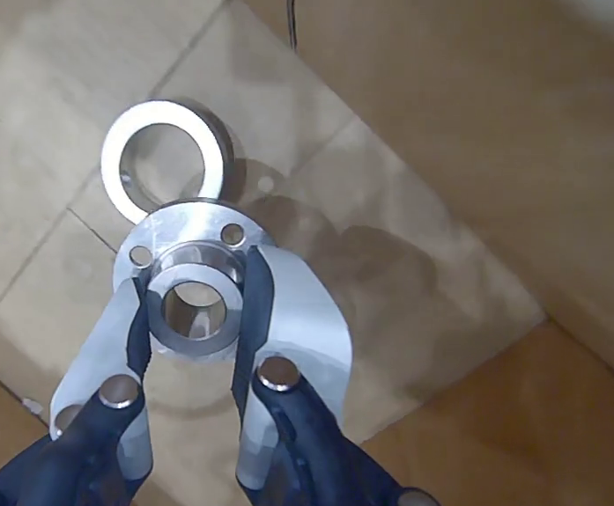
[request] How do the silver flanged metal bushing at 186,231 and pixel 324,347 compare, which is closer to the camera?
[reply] pixel 324,347
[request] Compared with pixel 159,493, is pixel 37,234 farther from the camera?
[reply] no
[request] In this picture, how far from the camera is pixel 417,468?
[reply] 0.169 meters
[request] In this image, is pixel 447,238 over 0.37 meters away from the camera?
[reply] no
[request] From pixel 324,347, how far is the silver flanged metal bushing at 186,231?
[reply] 0.057 meters
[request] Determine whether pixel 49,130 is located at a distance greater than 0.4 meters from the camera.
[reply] no
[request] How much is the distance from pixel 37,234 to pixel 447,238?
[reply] 0.185 meters
